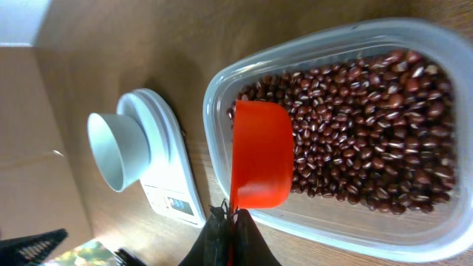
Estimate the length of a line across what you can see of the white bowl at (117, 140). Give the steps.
Actual size ≈ 10.1 cm
Opposite edges: (108, 114), (131, 183)
Apparent size = sqrt((131 - 108)^2 + (183 - 114)^2) = 73 px
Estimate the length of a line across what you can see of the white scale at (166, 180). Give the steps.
Actual size ≈ 22.2 cm
Opposite edges: (138, 89), (183, 222)
Apparent size = sqrt((183 - 138)^2 + (222 - 89)^2) = 140 px
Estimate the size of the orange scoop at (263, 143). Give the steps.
Actual size ≈ 5.3 cm
Opposite edges: (260, 207), (265, 103)
Apparent size = sqrt((265 - 260)^2 + (207 - 103)^2) = 104 px
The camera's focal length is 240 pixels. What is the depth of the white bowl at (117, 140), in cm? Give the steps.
Distance from the camera = focal length * actual size / apparent size = 240 * 10.1 / 73 = 33.2 cm
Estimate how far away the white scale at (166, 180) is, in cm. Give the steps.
Distance from the camera = focal length * actual size / apparent size = 240 * 22.2 / 140 = 38.1 cm
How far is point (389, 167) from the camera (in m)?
0.139
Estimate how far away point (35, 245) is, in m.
0.358
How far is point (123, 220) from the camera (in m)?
0.673
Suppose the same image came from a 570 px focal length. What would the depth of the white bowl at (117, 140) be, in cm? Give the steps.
Distance from the camera = focal length * actual size / apparent size = 570 * 10.1 / 73 = 78.9 cm
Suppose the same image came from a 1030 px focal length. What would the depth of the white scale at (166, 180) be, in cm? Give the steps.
Distance from the camera = focal length * actual size / apparent size = 1030 * 22.2 / 140 = 163.3 cm
